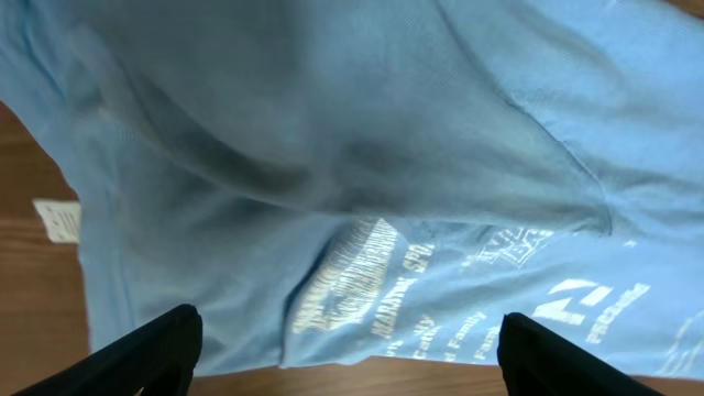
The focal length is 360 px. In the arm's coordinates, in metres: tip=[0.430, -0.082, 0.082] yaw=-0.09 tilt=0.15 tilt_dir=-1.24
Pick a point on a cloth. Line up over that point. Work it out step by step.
Cloth: pixel (370, 172)
Where the gripper would land: (340, 168)
Offset right in the image ~ 0.014 m
Offset up in the image ~ -0.003 m
Image right, in the arm's axes = (cos(yaw), sin(yaw)) = (cos(-0.09), sin(-0.09)) = (0.996, -0.090)
Image up, in the arm's axes = (-sin(yaw), cos(yaw)) = (0.090, 0.996)
Move = offset right * image right + offset up * image up = 0.014 * (0.996, -0.090) + (-0.003) * (0.090, 0.996) = (0.014, -0.004) m
Target = tip + move = (0.430, -0.082) + (0.014, -0.004) = (0.444, -0.086) m
Distance to move = sqrt(0.014**2 + (-0.004)**2) = 0.015 m
Lined up already (within 0.02 m)? 0.015 < 0.02, so yes
